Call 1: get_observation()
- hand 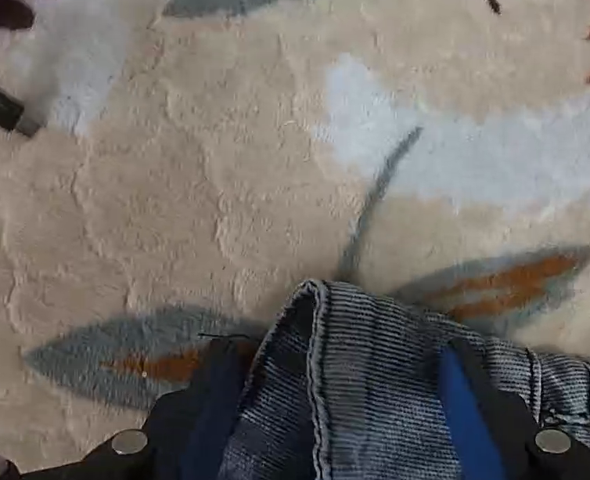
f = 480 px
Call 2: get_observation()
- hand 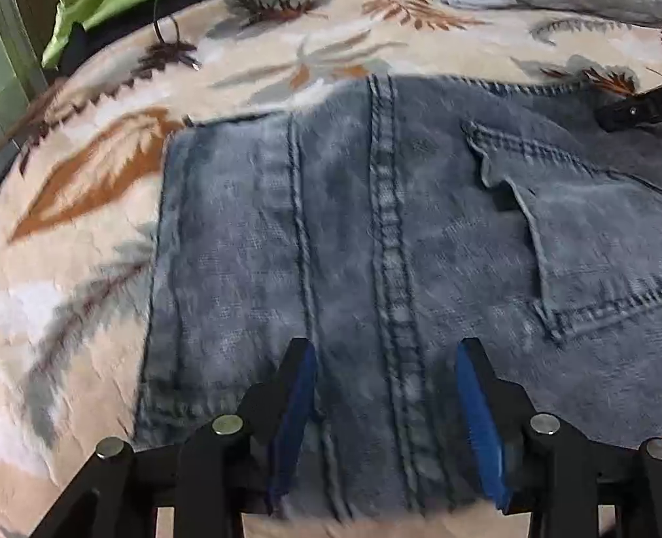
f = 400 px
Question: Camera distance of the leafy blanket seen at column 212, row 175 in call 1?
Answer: 13.0 cm

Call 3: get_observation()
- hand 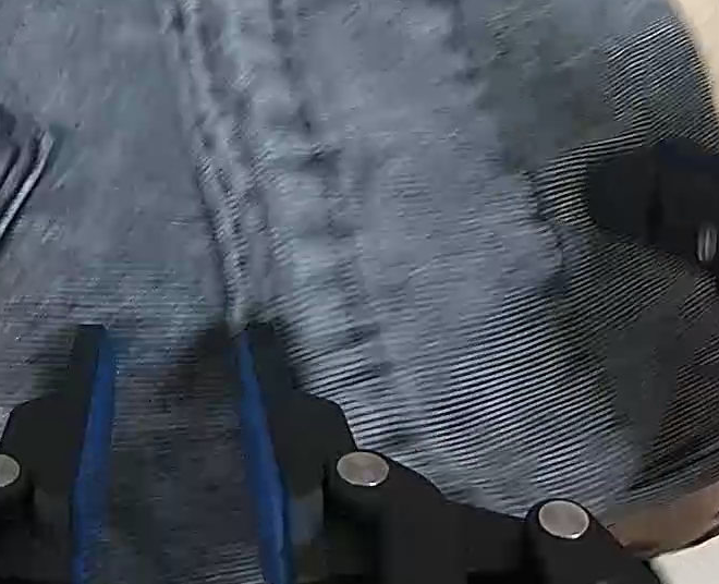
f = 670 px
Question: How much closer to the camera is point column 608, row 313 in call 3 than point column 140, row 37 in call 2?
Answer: 18.9 cm

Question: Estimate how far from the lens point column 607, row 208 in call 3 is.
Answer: 15.5 cm

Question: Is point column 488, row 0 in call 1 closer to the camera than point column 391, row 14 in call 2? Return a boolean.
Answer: True

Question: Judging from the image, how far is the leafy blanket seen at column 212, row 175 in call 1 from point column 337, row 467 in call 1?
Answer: 8.2 cm

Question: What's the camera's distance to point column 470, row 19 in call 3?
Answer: 16.2 cm

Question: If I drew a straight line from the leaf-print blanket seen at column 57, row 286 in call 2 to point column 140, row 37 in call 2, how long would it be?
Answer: 30.2 cm

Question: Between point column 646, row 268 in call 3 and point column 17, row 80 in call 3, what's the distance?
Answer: 15.5 cm

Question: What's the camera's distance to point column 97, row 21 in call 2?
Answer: 37.2 cm

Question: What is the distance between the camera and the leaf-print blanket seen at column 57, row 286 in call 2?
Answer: 18.7 cm

